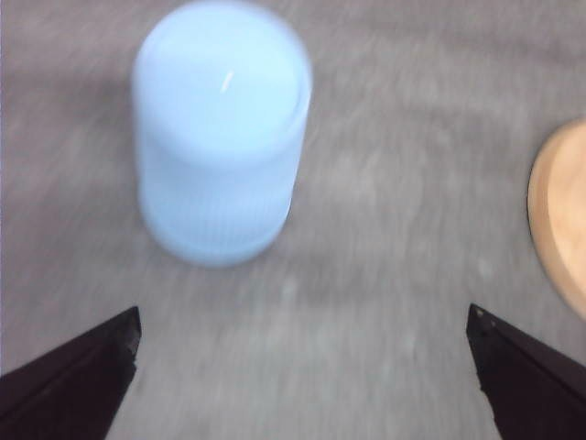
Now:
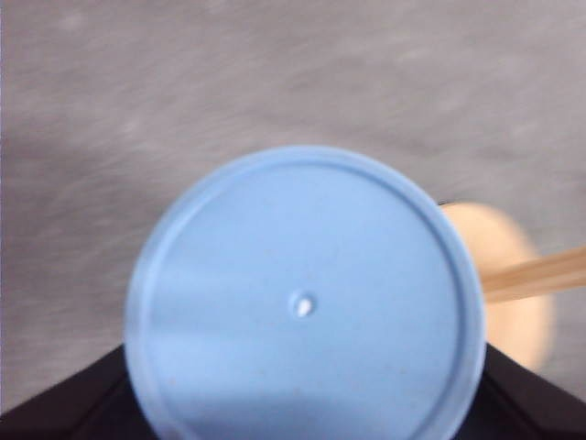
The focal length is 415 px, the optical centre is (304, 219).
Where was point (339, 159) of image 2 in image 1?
moved
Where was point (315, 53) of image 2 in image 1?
out of view
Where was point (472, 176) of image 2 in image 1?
out of view
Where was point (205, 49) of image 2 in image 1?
out of view
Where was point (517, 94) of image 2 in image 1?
out of view
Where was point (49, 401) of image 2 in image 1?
on the gripper
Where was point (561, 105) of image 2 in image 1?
out of view
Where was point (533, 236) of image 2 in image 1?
out of view
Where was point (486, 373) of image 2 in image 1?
on the gripper
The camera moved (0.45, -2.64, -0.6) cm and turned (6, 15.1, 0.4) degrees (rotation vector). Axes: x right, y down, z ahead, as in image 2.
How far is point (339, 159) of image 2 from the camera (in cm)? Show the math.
Match in image 1: it moved, so can't triangulate
Estimated depth ≈ 7.8 cm
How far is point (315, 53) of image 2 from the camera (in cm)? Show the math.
Match in image 1: out of view, so can't triangulate
Estimated depth ≈ 36.4 cm
